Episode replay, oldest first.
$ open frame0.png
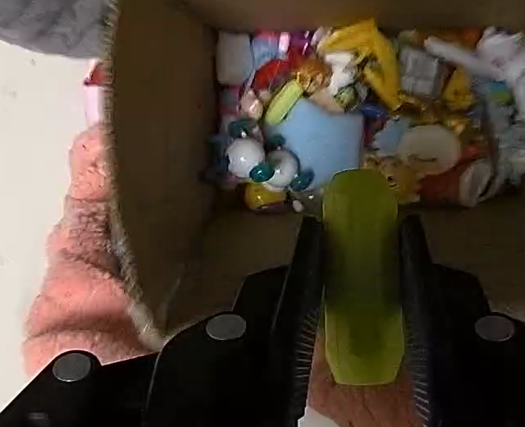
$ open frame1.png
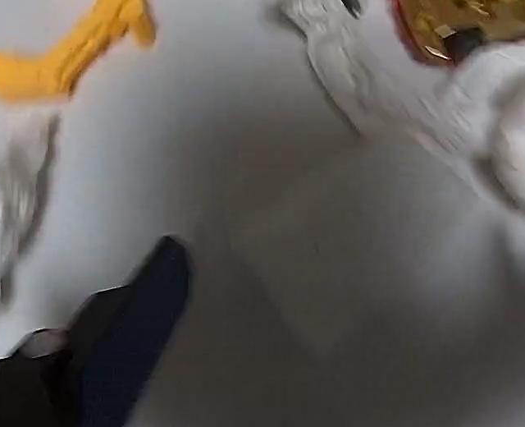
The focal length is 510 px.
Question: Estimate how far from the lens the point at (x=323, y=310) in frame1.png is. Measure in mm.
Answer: Close to 134 mm.

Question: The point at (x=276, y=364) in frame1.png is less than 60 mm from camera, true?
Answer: no

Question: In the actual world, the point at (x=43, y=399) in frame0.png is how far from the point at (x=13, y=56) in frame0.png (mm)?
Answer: 578 mm

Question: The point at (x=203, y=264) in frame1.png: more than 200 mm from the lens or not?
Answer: no

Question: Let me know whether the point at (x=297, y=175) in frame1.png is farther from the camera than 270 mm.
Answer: no

